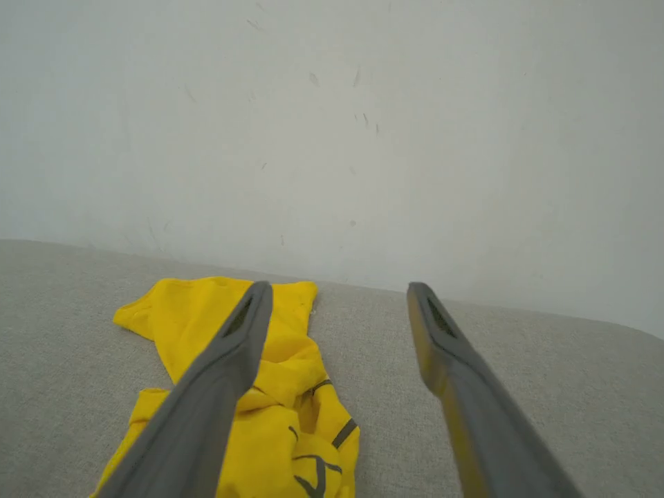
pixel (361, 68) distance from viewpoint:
48.3 cm
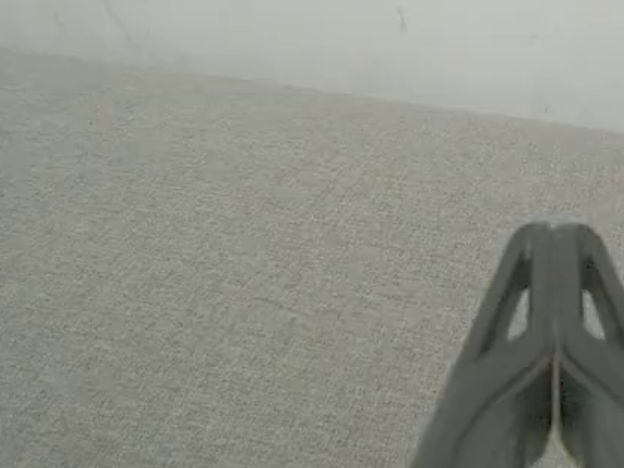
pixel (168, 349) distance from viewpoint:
30.5 cm
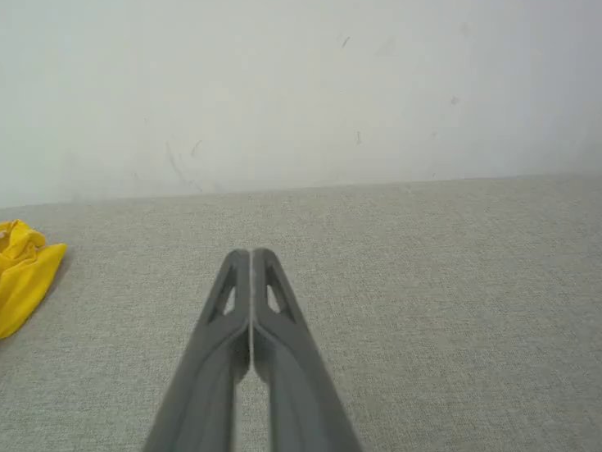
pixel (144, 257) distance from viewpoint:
33.2 cm
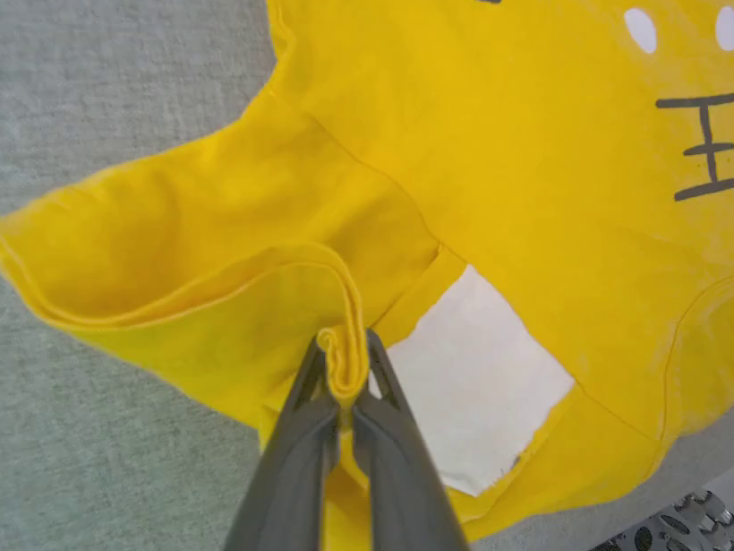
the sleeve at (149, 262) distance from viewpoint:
10.2 cm
